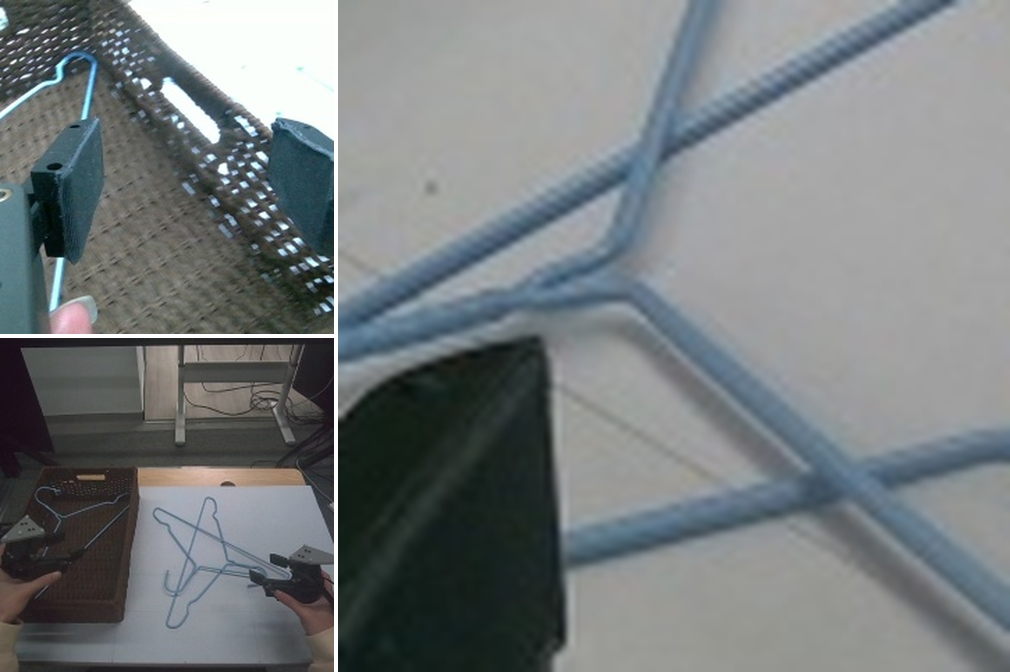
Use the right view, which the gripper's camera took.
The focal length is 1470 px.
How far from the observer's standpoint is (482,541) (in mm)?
87

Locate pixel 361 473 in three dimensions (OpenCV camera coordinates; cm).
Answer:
(-1.7, 0.8, 8.4)

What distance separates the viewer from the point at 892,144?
265 millimetres

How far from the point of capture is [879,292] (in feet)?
0.789

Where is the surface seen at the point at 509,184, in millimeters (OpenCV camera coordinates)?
(-30, -29, 287)

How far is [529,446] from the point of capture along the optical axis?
96mm

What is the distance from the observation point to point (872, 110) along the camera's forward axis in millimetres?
273

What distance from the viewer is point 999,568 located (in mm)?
198

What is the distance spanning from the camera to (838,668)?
0.195m

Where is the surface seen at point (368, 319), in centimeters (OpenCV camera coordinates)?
(-5.2, -0.3, 26.9)

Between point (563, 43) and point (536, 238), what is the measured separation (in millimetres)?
59

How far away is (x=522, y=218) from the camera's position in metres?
0.275

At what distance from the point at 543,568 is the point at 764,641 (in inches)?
4.30

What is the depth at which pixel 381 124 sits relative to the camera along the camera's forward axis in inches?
12.24
